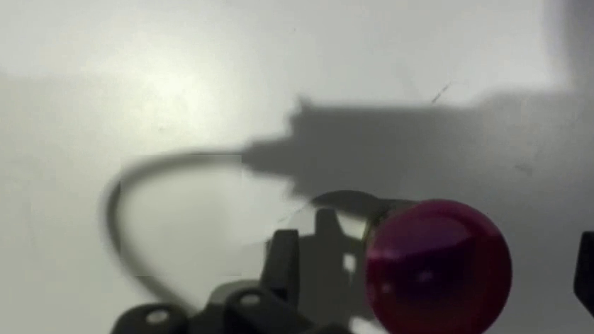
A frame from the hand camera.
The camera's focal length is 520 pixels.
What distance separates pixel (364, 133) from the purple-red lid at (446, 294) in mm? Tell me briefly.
It's about 78mm.

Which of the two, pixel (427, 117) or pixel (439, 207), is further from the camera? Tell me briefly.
Pixel (427, 117) lies farther out.

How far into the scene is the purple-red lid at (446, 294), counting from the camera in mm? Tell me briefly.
I'd say 179mm.

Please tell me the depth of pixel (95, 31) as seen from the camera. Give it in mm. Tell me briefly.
It's 217mm away.

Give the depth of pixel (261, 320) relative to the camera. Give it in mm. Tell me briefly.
I'd say 108mm.

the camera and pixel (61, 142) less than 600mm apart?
yes

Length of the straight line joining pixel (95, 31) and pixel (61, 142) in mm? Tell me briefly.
~47mm

